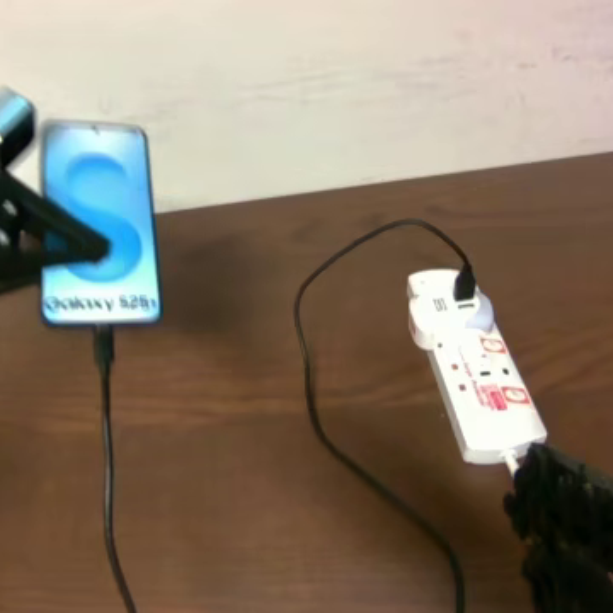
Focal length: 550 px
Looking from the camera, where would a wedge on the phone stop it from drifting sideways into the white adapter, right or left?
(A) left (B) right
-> B
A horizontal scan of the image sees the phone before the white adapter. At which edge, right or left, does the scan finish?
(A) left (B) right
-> B
